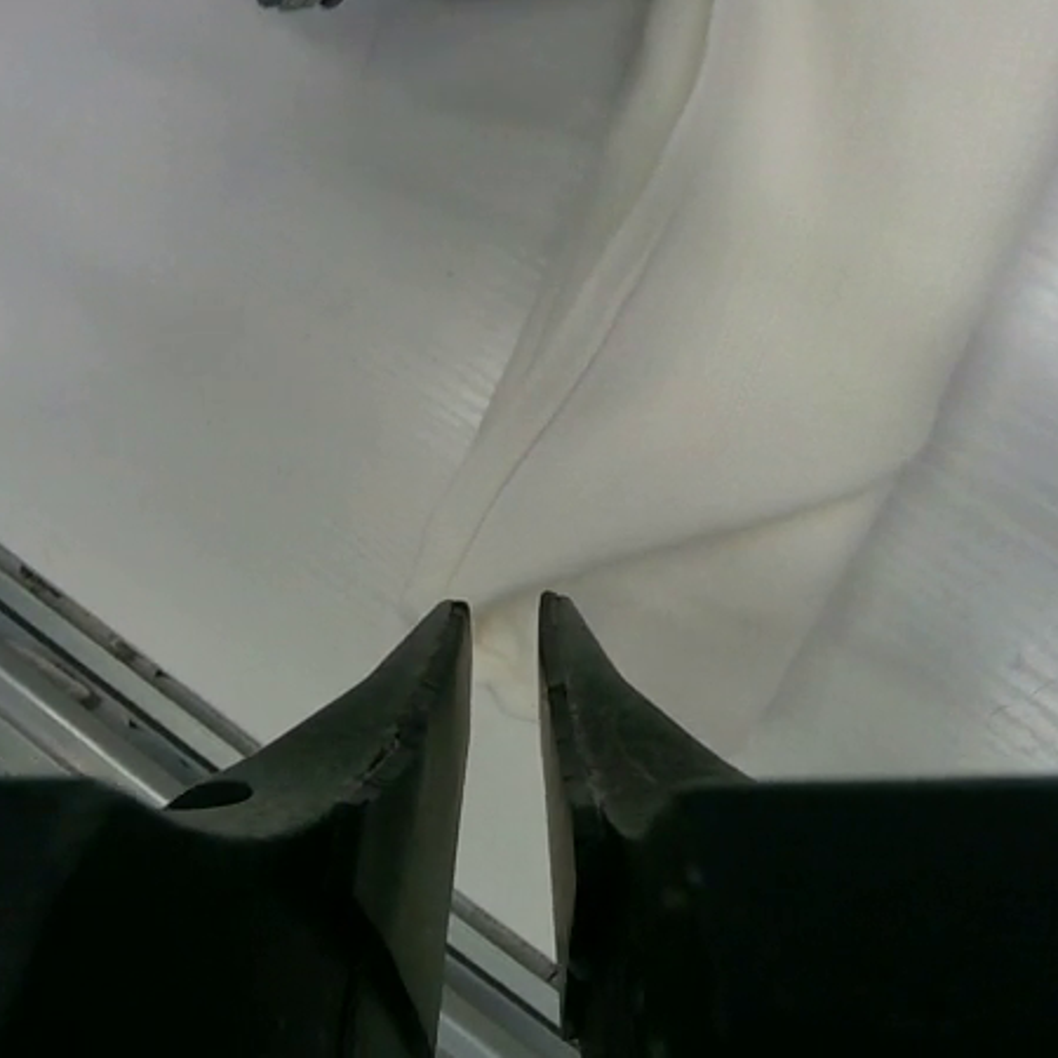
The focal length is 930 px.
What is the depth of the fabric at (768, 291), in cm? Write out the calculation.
Real size ≈ 8.3 cm
Edges: (586, 208), (948, 373)
Apparent size = √((948 − 586)² + (373 − 208)²) = 398 px
Distance from the camera = focal length × real size ÷ apparent size = 930 × 8.3 ÷ 398 = 19.4 cm
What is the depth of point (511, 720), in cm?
23.8
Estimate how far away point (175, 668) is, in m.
0.273
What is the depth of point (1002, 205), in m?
0.176
